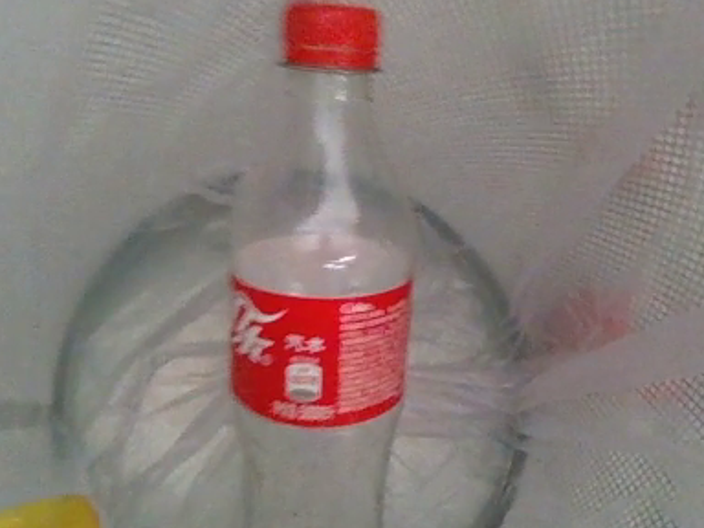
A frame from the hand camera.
1. What depth does the camera see the spot at pixel (285, 418) at? Reply in plain English.
It's 22.3 cm away.
2. Checking: how far is the spot at pixel (398, 242) from my camera right now? Reply in plain English.
About 20.0 cm.
3. i need the depth for the spot at pixel (193, 473)
Reply in plain English.
Close to 32.8 cm.
4. From this vantage point, how far off is the spot at pixel (334, 378)? Reply in plain English.
Looks like 21.2 cm.
5. Of the spot at pixel (336, 283) and the spot at pixel (475, 409), which has the smaller depth? Reply in plain English.
The spot at pixel (336, 283) is closest.
6. Give me the depth of the spot at pixel (365, 329). Reply in plain English.
20.8 cm.
